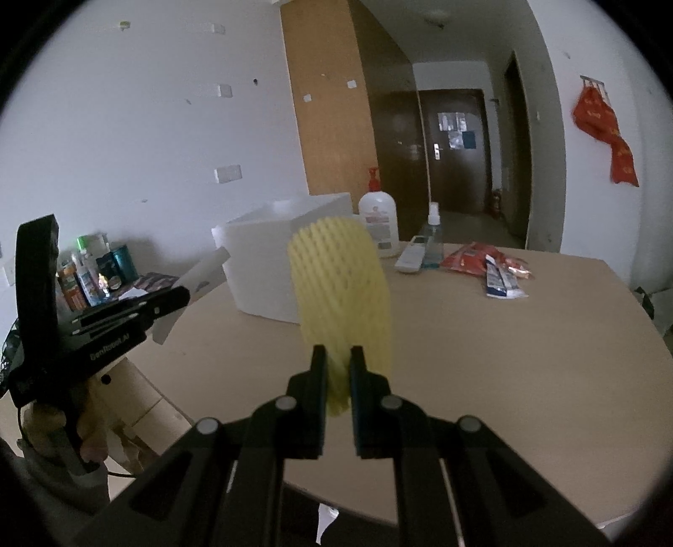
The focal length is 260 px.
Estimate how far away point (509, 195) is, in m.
2.641
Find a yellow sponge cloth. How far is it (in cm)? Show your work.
Location: (340, 283)
Endpoints: (300, 321), (390, 306)
Size in pixels = sqrt((390 - 300)^2 + (321 - 306)^2) = 91 px
Actual size ≈ 4.6 cm
Distance from the camera = focal length * actual size / size in pixels = 260 * 4.6 / 91 = 13.1 cm
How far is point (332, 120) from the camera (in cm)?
156.8
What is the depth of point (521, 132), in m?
1.696
